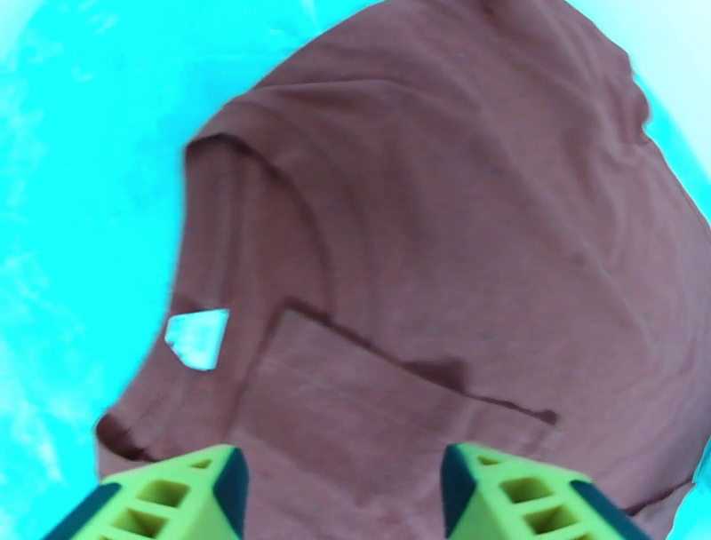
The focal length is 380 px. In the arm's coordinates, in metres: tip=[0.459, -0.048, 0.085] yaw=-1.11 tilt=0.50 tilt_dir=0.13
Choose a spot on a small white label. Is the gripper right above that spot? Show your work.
Small white label: pixel (198, 338)
Going straight down, the gripper lands at: (320, 382)
Offset right in the image ≈ -0.056 m
Offset up in the image ≈ 0.020 m
Image right, in the arm's axes = (cos(yaw), sin(yaw)) = (cos(-1.11), sin(-1.11)) = (0.445, -0.896)
Image up, in the arm's axes = (-sin(yaw), cos(yaw)) = (0.896, 0.445)
Move = offset right * image right + offset up * image up = -0.056 * (0.445, -0.896) + 0.020 * (0.896, 0.445) = (-0.007, 0.059) m
Target = tip + move = (0.459, -0.048) + (-0.007, 0.059) = (0.452, 0.011) m
Length of the move = sqrt((-0.007)^2 + 0.059^2) = 0.059 m
Lined up (within 0.02 m)? 0.059 >= 0.02, so no
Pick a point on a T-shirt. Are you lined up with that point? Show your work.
T-shirt: pixel (444, 196)
Going straight down, the gripper lands at: (320, 382)
Offset right in the image ≈ 0.060 m
Offset up in the image ≈ 0.087 m
Image right, in the arm's axes = (cos(yaw), sin(yaw)) = (cos(-1.11), sin(-1.11)) = (0.445, -0.896)
Image up, in the arm's axes = (-sin(yaw), cos(yaw)) = (0.896, 0.445)
Move = offset right * image right + offset up * image up = 0.060 * (0.445, -0.896) + 0.087 * (0.896, 0.445) = (0.105, -0.015) m
Target = tip + move = (0.459, -0.048) + (0.105, -0.015) = (0.564, -0.063) m
Length of the move = sqrt(0.105^2 + (-0.015)^2) = 0.106 m
Lined up (within 0.02 m)? 0.106 >= 0.02, so no
